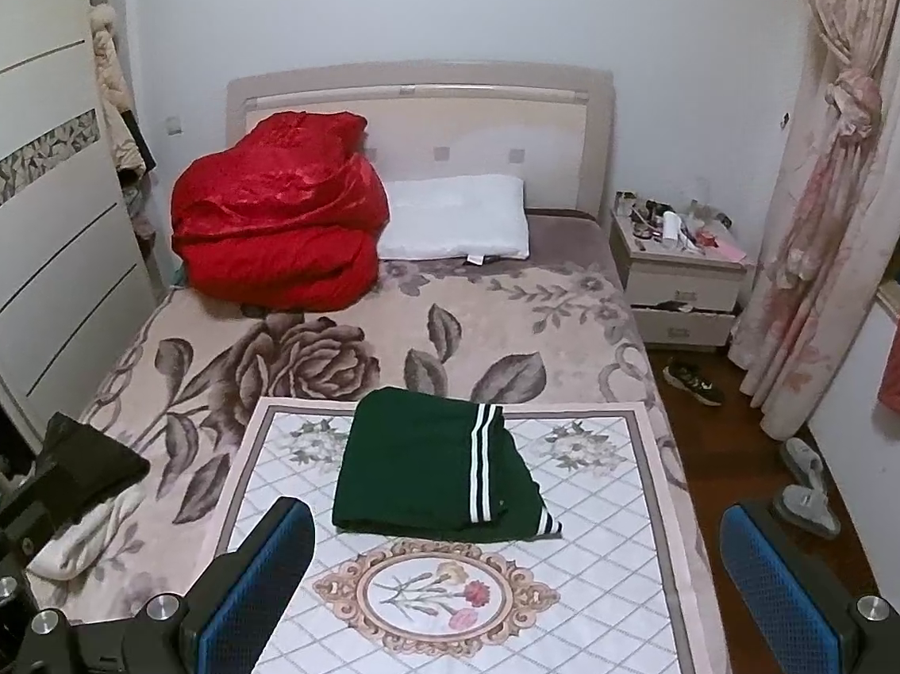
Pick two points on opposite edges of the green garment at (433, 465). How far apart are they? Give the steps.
True span ≈ 39.1 cm
Endpoints: (343, 457), (529, 474)
Apparent span = √((529 − 343)² + (474 − 457)²) = 187 px
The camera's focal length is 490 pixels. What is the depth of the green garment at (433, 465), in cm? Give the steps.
Distance = focal length × true span ÷ apparent span = 490 × 39.1 ÷ 187 = 102.5 cm
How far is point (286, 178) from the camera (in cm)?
127.0
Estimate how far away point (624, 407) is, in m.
1.160
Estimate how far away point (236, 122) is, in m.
1.536
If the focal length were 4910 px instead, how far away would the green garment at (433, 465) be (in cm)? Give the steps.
Distance = focal length × true span ÷ apparent span = 4910 × 39.1 ÷ 187 = 1026.6 cm
